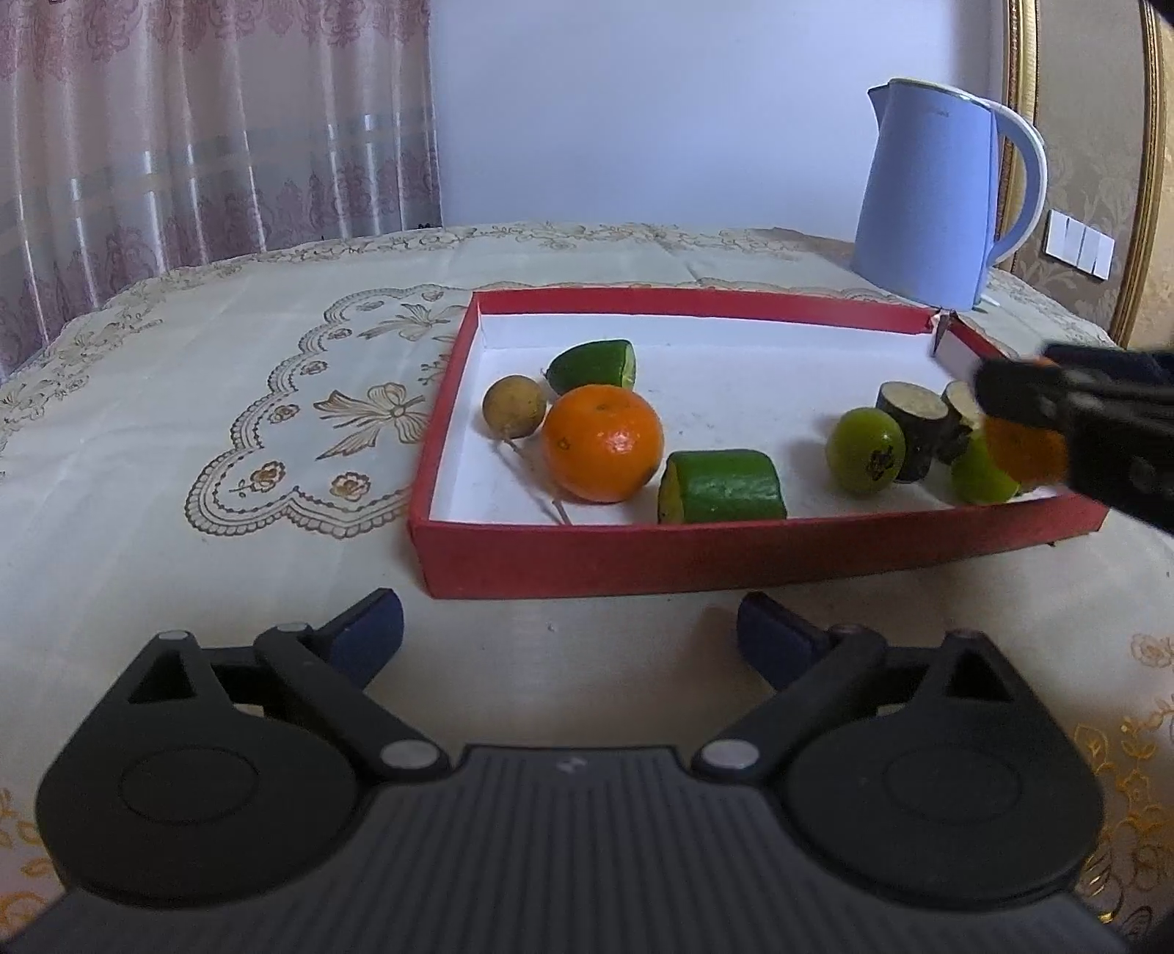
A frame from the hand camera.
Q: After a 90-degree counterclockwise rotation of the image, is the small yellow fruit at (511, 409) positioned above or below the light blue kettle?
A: below
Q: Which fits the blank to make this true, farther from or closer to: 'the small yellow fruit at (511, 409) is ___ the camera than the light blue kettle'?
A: closer to
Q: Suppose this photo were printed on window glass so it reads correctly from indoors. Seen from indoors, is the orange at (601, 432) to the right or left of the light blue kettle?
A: left
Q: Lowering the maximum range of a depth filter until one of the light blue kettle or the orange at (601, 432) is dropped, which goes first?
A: the light blue kettle
